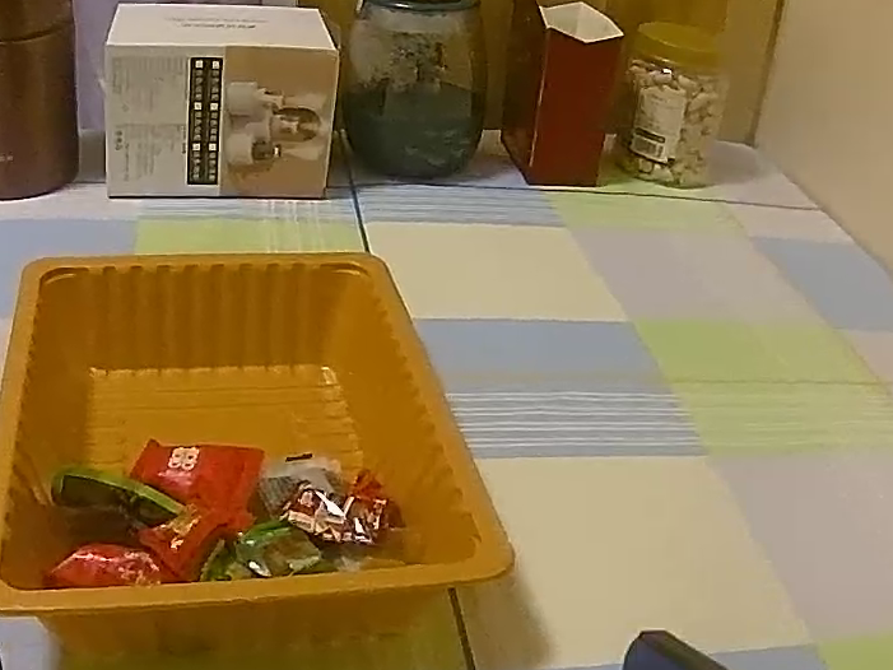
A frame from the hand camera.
[request] Turned upside down by a half turn, would the image show the red sweet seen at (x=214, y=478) in its right half?
[reply] Yes.
[request] Would a person facing the camera need to reach to their right to get the white box seen at (x=222, y=98)?
[reply] Yes.
